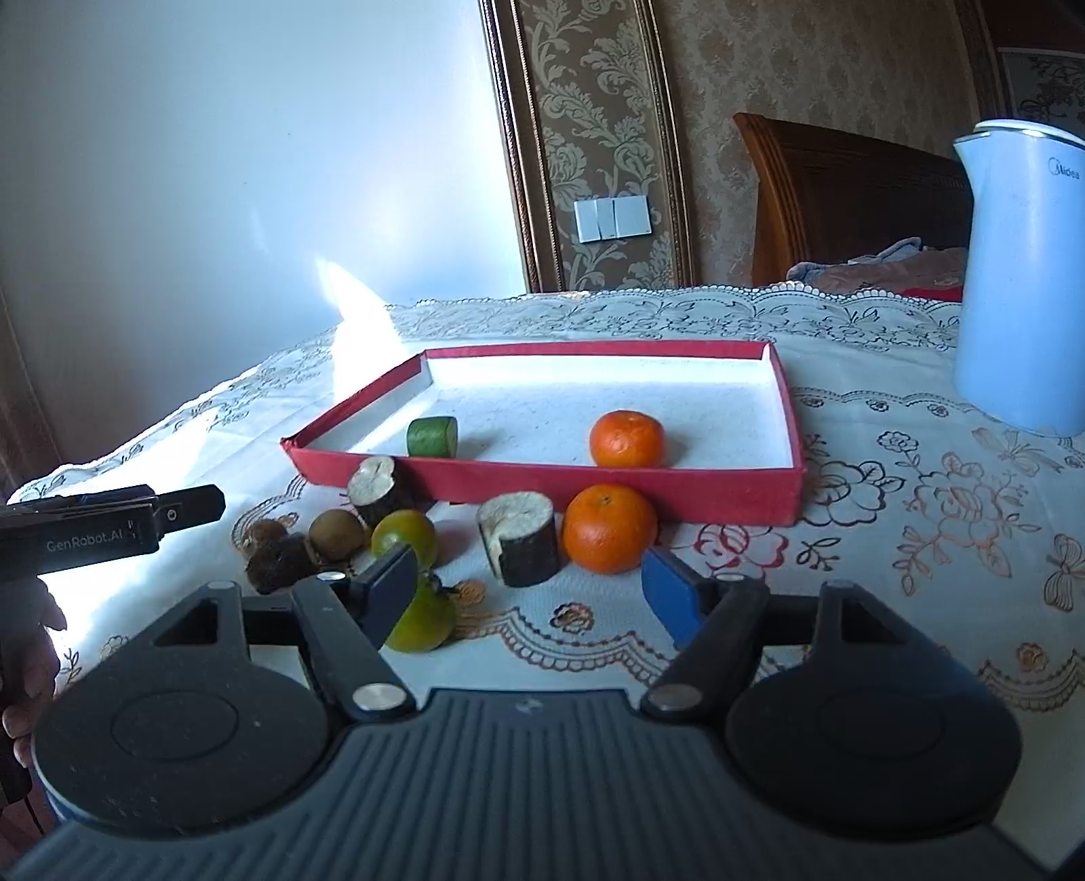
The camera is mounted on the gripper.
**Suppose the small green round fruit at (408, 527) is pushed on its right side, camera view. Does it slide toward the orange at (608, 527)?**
no

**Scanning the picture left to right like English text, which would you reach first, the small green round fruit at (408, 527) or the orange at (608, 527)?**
the small green round fruit

